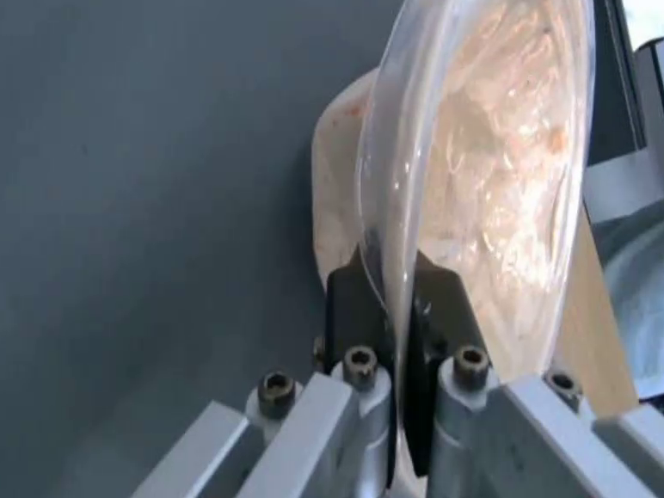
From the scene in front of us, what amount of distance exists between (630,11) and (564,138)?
0.855 ft

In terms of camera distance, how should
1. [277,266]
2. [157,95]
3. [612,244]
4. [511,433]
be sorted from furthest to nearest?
[612,244] → [277,266] → [157,95] → [511,433]

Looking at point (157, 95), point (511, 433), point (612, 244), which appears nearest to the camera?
point (511, 433)

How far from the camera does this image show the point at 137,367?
4.51 inches

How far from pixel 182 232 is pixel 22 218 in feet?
0.129

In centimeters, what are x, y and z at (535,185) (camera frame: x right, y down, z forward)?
(9.2, -2.2, 18.6)

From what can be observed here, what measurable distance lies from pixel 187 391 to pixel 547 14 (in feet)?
0.551

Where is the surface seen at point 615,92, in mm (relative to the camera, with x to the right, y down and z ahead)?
(235, -98, 338)

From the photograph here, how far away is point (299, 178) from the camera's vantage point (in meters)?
0.167

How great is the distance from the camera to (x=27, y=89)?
105 mm

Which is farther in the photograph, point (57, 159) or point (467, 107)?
point (467, 107)

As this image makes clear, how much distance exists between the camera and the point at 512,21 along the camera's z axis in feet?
0.527

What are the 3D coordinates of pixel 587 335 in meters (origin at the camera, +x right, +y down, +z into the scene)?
(0.288, 0.074, 0.458)

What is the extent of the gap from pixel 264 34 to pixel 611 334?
0.592 m

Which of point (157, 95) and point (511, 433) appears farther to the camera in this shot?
point (157, 95)

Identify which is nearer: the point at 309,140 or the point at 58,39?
the point at 58,39

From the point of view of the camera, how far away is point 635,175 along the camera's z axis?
7.807 feet

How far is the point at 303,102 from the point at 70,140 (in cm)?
8.7

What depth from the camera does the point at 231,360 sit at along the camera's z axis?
0.135 m

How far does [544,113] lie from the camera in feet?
0.594

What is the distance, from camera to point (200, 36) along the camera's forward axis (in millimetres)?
143

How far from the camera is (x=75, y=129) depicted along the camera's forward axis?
11.2 cm

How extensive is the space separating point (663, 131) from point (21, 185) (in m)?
2.928
